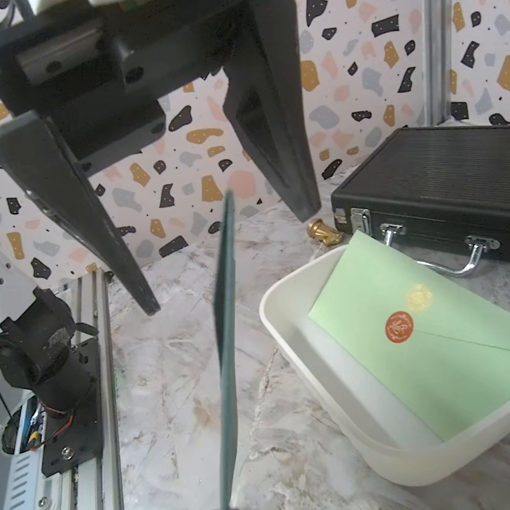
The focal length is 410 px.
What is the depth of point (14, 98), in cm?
14.3
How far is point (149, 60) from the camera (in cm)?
14.7
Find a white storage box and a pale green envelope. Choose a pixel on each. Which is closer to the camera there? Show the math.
White storage box: at (369, 402), depth ≈ 38.7 cm
Pale green envelope: at (469, 357), depth ≈ 33.0 cm
Comparison: 33.0 < 38.7
Answer: pale green envelope
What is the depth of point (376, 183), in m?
0.550
